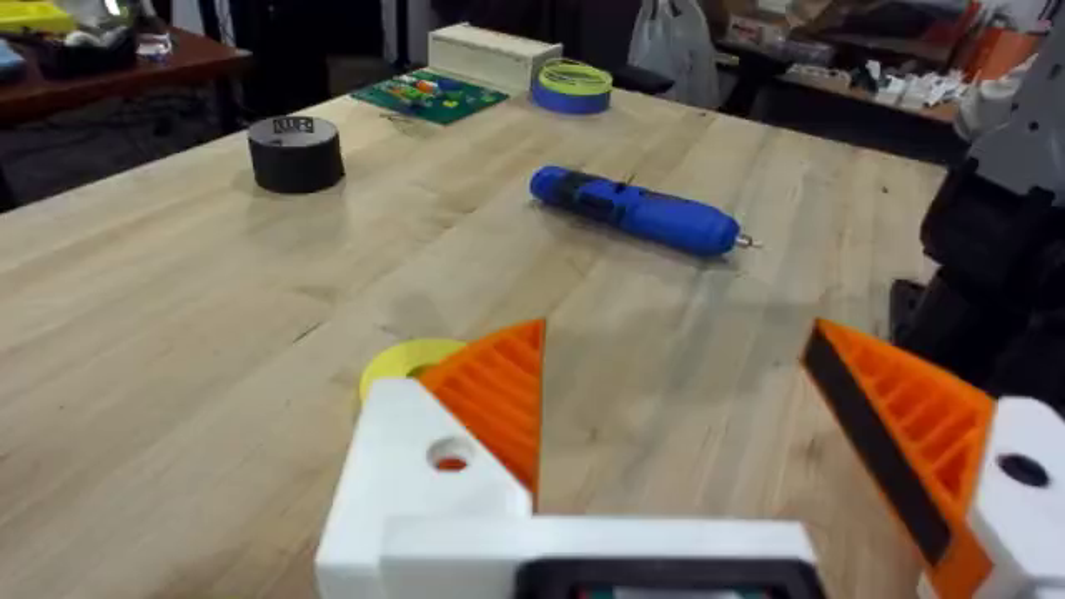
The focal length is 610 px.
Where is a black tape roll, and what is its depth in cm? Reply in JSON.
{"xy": [295, 153], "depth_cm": 56.3}
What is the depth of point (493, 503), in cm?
12.0
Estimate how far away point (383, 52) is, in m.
2.522
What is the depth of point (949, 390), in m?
0.162
